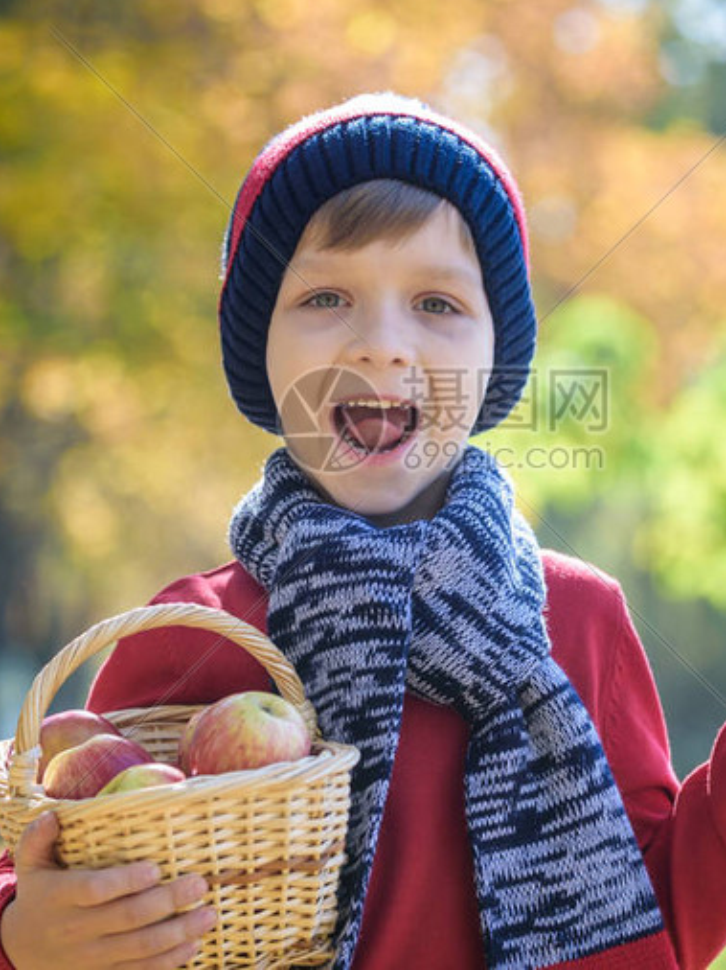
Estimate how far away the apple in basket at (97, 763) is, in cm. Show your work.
Edge pixels: (45, 794), (140, 746)
Real size ≈ 13.9 cm
Apparent size = sqrt((140 - 45)^2 + (794 - 746)^2) = 106 px
Focal length ≈ 1450 px
Depth = focal length * real size / apparent size = 1450 * 13.9 / 106 = 190.1 cm
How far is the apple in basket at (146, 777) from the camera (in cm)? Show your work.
Edge pixels: (99, 791), (186, 777)
Real size ≈ 11.0 cm
Apparent size = sqrt((186 - 99)^2 + (791 - 777)^2) = 88 px
Depth = focal length * real size / apparent size = 1450 * 11.0 / 88 = 181.2 cm
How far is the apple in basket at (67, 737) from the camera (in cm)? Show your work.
Edge pixels: (38, 778), (118, 729)
Real size ≈ 13.2 cm
Apparent size = sqrt((118 - 38)^2 + (778 - 729)^2) = 94 px
Depth = focal length * real size / apparent size = 1450 * 13.2 / 94 = 203.6 cm
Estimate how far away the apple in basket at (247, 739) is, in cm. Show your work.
Edge pixels: (179, 749), (312, 729)
Real size ≈ 17.0 cm
Apparent size = sqrt((312 - 179)^2 + (749 - 729)^2) = 134 px
Depth = focal length * real size / apparent size = 1450 * 17.0 / 134 = 184.0 cm
